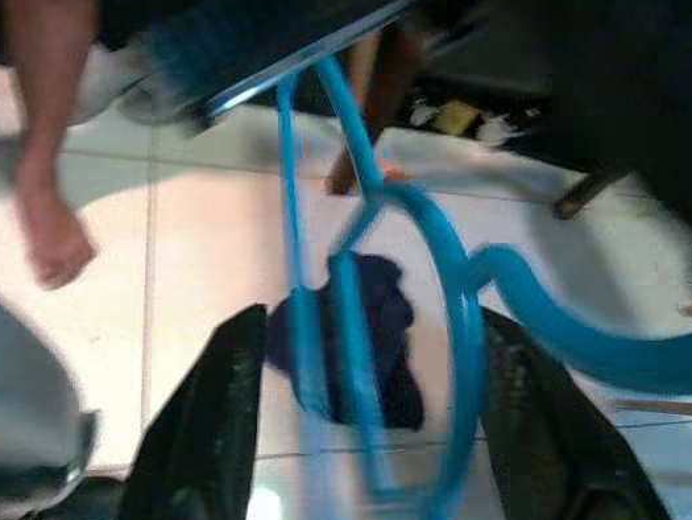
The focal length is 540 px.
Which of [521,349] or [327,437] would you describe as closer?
[521,349]

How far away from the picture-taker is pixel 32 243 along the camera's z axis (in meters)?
0.705

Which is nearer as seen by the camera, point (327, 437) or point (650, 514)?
point (650, 514)

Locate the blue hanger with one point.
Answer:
[406,345]

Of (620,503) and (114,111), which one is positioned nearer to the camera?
(620,503)

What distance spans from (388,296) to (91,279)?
0.472m

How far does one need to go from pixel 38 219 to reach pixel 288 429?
453 mm

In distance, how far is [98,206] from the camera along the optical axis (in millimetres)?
835

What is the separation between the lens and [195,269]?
844mm

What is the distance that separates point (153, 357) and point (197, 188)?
0.304 meters

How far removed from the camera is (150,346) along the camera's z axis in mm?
769

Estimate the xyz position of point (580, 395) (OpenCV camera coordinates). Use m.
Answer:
(0.036, 0.021, 0.083)

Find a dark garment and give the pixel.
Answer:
(378, 345)

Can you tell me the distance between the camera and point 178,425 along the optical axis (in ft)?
0.248

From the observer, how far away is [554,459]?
2.98 inches

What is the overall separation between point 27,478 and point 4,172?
0.640 metres

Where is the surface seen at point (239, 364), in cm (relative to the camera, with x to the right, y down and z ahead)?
(-1.8, 1.7, 8.6)

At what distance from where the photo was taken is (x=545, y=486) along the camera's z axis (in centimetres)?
7.7

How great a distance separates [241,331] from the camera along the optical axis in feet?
0.309
